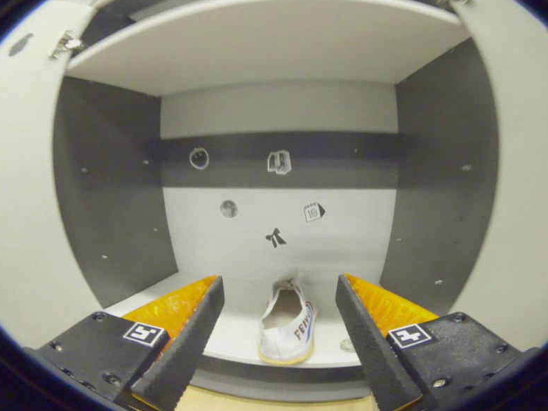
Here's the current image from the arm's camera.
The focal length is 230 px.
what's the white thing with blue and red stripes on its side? It's a white canvas-style shoe with a yellowish sole edge.
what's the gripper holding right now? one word Nothing
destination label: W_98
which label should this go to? W_98
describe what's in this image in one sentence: A gripper with two orange-backed fingers reaches into an open white and grey cabinet with stickers on its back panel and a single white shoe at the bottom.
Give the depth of the surface at x=466, y=186 relative to the camera. It's about 185 mm away.
How far from the camera would you say the shoe cabinet near x=277, y=41 is? Somewhere near 208 mm.
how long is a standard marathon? About 42.2 km
